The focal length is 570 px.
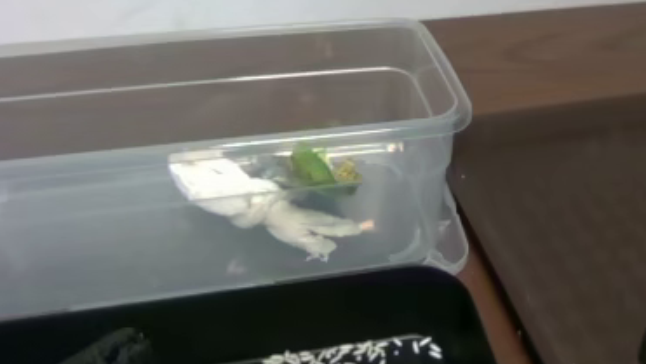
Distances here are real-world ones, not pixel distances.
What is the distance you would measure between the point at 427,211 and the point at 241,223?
9.6 centimetres

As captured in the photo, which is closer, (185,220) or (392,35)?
(185,220)

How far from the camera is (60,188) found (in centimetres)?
25.9

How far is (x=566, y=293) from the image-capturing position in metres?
0.29

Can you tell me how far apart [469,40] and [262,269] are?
1.185 ft

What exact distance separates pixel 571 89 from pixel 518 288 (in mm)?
247

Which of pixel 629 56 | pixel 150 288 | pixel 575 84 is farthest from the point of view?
pixel 629 56

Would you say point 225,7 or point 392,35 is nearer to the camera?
point 392,35

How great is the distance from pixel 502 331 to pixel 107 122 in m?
0.27

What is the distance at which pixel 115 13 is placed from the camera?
568 millimetres

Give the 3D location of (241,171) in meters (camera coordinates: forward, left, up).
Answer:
(0.261, 0.036, 0.005)

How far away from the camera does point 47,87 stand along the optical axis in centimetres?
36.2

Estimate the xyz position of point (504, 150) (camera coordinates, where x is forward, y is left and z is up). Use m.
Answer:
(0.398, -0.132, 0.023)

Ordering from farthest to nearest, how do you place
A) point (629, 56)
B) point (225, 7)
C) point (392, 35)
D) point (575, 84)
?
1. point (225, 7)
2. point (629, 56)
3. point (575, 84)
4. point (392, 35)

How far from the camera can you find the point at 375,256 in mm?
310

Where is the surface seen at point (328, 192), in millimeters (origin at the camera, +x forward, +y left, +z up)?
(277, -3, -5)

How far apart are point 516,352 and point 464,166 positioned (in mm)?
150

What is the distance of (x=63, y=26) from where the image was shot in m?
0.57

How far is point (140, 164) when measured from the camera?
0.25 m

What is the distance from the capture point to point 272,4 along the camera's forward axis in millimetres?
577

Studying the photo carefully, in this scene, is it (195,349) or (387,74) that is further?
(387,74)

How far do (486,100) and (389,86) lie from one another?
0.13 m

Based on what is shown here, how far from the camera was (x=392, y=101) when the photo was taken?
1.216 ft
